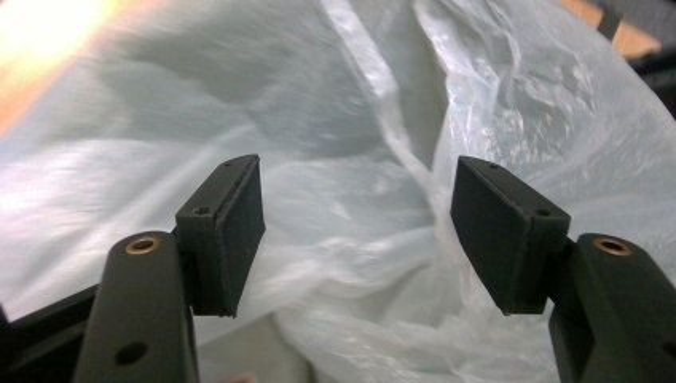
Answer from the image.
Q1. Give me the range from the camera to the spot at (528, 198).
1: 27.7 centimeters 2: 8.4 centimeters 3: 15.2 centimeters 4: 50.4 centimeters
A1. 2

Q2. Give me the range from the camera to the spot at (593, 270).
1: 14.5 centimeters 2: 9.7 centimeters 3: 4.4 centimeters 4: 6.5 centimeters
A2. 4

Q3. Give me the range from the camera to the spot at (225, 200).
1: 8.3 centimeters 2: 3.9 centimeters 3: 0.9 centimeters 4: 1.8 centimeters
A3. 1

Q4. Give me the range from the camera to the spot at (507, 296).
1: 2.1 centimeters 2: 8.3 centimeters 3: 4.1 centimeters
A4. 2

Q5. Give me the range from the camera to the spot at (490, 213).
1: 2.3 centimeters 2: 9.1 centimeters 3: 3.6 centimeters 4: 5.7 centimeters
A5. 2

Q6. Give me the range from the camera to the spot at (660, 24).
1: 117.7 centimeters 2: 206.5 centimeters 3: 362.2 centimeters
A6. 1

